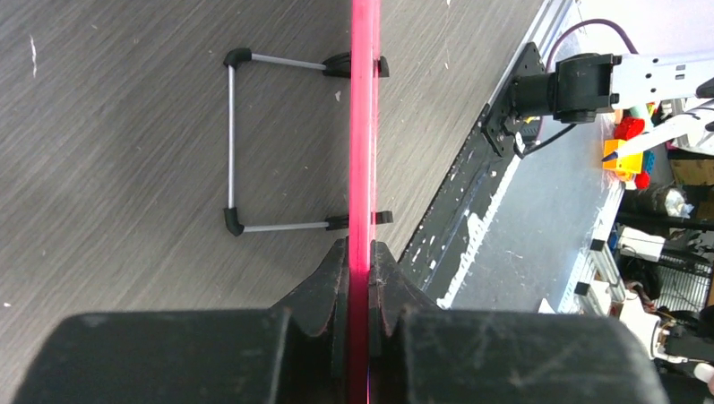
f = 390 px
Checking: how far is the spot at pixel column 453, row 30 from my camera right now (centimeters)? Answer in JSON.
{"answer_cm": 50.8}
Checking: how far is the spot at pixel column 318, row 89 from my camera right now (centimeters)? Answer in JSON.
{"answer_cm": 38.4}
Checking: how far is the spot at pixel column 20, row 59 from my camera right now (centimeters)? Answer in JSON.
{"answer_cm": 24.5}
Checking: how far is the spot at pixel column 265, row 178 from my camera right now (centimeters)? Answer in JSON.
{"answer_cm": 35.6}
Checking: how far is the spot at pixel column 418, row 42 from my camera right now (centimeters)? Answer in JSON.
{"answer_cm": 46.8}
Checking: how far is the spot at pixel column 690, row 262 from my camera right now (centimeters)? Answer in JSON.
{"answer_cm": 308.1}
